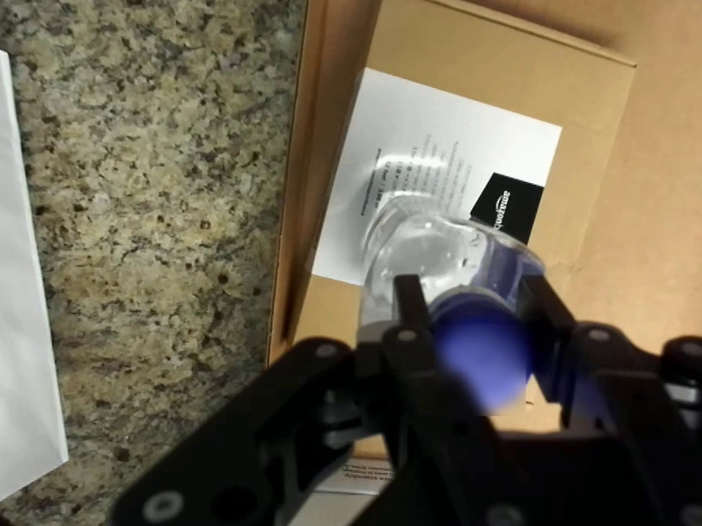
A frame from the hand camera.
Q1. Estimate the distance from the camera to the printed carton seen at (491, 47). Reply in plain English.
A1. The printed carton seen at (491, 47) appears at a camera distance of 0.328 m.

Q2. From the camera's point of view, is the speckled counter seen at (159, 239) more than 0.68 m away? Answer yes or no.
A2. No.

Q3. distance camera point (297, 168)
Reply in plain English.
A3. The distance from the camera to point (297, 168) comes out to 0.342 m.

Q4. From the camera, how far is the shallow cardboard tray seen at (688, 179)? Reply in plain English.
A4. In this image, the depth of the shallow cardboard tray seen at (688, 179) is roughly 0.367 m.

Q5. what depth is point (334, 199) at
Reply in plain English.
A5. The distance between the lens and point (334, 199) is 0.335 m.

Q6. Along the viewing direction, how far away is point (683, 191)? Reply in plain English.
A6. Point (683, 191) sits 0.368 m from the camera.

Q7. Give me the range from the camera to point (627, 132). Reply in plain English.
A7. Point (627, 132) sits 0.362 m from the camera.

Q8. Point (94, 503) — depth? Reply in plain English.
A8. Point (94, 503) is at a depth of 0.376 m.

